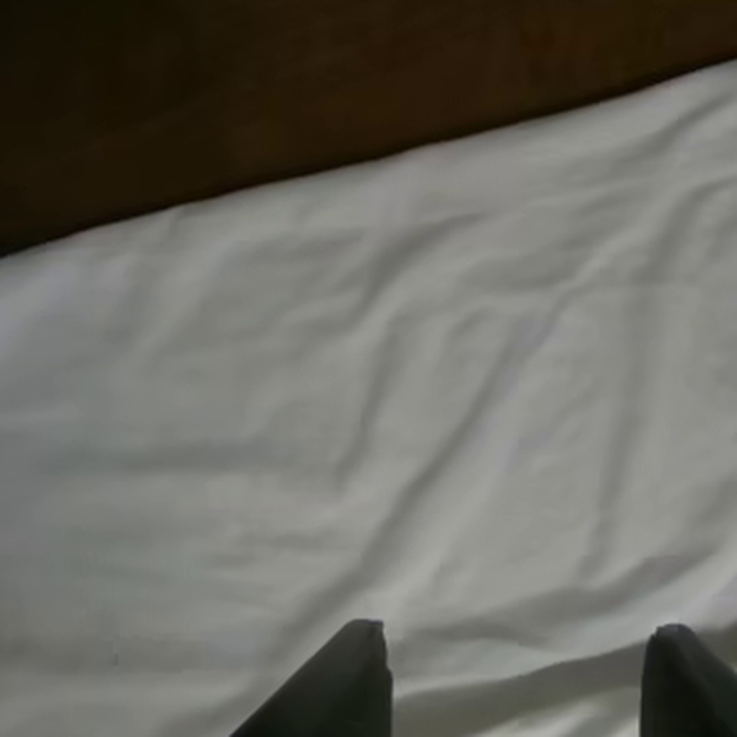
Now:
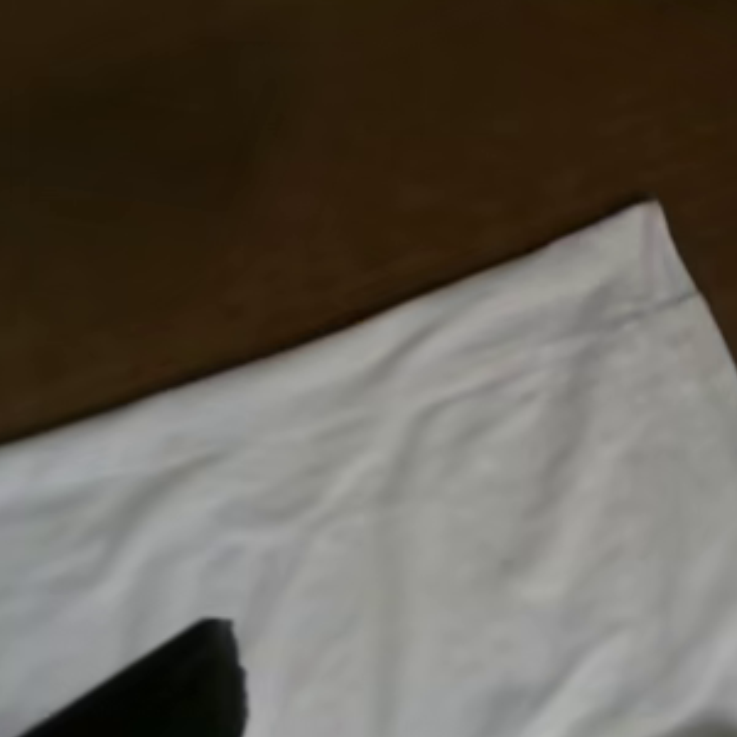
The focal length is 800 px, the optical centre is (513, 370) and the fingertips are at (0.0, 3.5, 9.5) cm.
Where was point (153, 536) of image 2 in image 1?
[406, 291]
